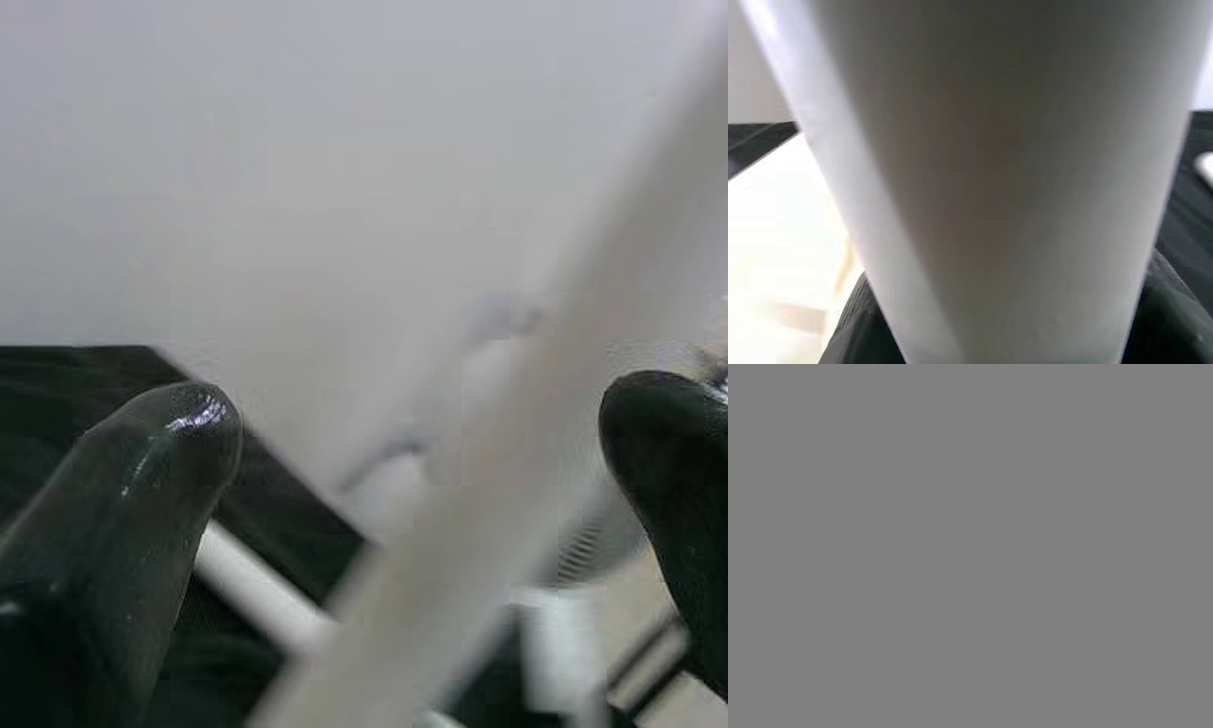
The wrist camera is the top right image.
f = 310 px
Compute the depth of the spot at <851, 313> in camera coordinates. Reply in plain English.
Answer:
Approximately 6.5 cm.
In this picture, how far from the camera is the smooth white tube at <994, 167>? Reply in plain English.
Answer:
I'd say 4.7 cm.
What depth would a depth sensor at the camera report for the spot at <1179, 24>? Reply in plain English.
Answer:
6.8 cm.
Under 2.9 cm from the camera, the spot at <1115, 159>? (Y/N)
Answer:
N.
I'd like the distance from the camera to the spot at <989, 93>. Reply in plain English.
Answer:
I'd estimate 4.3 cm.
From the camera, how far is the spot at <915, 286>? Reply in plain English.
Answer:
6.0 cm or so.
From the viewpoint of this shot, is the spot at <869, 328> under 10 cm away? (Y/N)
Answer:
Y.
